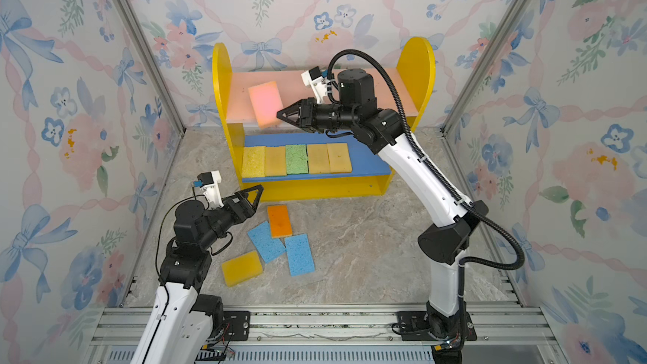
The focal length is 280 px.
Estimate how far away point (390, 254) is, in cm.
88.6
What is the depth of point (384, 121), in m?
0.531
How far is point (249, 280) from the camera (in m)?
0.832
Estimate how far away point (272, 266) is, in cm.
85.9
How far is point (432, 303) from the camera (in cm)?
65.8
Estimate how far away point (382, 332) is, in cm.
75.2
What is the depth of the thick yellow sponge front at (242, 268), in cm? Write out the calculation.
Edge pixels: (222, 275), (261, 261)
Actual span ~ 11.9 cm
Span in pixels = sqrt((261 - 222)**2 + (275 - 261)**2) = 41 px
Distance = focal length * actual span / span in pixels = 280 * 11.9 / 41 = 81.3 cm
